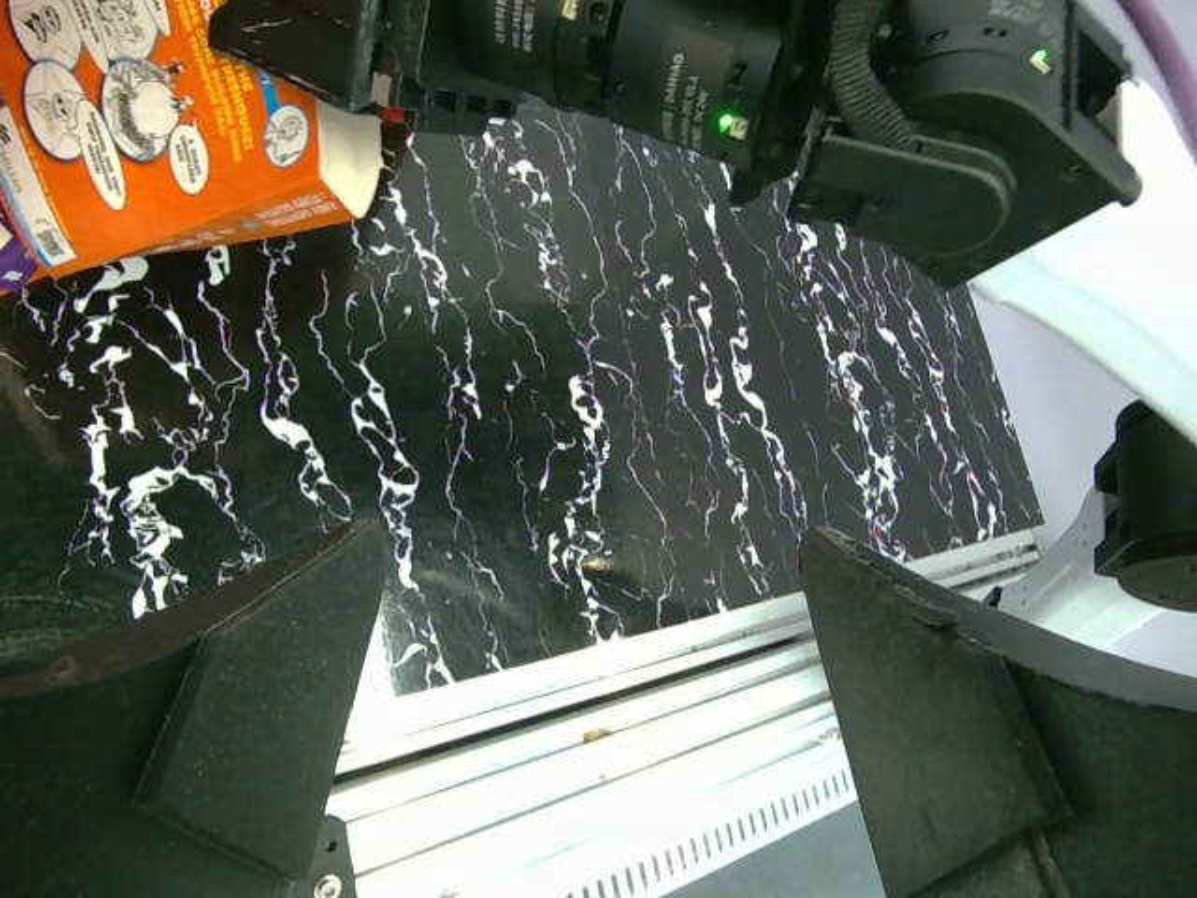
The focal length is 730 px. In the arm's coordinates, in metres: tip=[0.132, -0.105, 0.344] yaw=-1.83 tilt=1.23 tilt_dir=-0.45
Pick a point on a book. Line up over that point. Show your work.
Book: at (146, 141)
Spot straight below the gripper: (327, 641)
Gap right in the image ≈ -0.120 m
Gap up in the image ≈ 0.186 m
Image right, in the arm's axes = (cos(yaw), sin(yaw)) = (cos(-1.83), sin(-1.83)) = (-0.256, -0.967)
Image up, in the arm's axes = (-sin(yaw), cos(yaw)) = (0.967, -0.256)
Move = gap right × image right + gap up × image up = -0.120 × (-0.256, -0.967) + 0.186 × (0.967, -0.256) = (0.211, 0.068) m
New position = tip + move = (0.132, -0.105) + (0.211, 0.068) = (0.343, -0.037) m
Distance to move = √(0.211² + 0.068²) = 0.222 m
Already lined up (within 0.02 m)? 0.222 ≥ 0.02, so no
